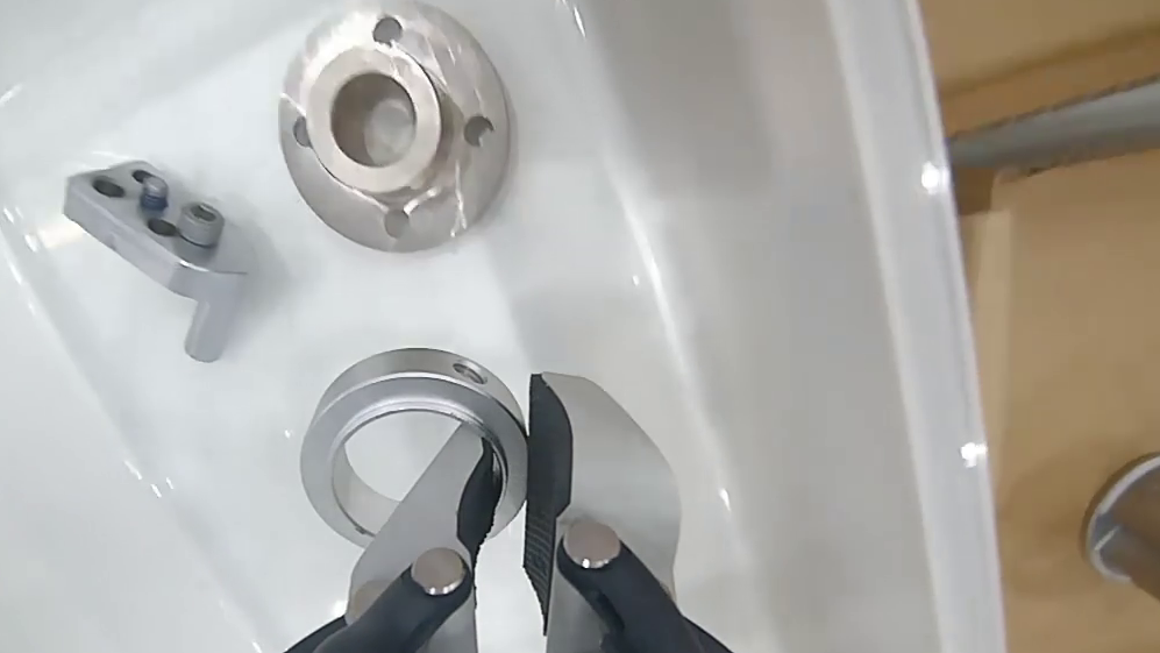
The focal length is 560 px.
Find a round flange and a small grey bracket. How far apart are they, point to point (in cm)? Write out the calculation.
Round flange: at (315, 150), depth: about 13.5 cm
Small grey bracket: at (154, 232), depth: about 13.7 cm
Offset across the image: about 4.6 cm
Depth offset = 13.7 - 13.5 = 0.2 cm
Straight-line distance = sqrt(offset across the image^2 + depth offset^2) = sqrt(4.6^2 + 0.2^2) = 4.6 cm
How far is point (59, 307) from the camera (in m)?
0.164
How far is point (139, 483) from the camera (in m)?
0.182
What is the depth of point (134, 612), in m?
0.196
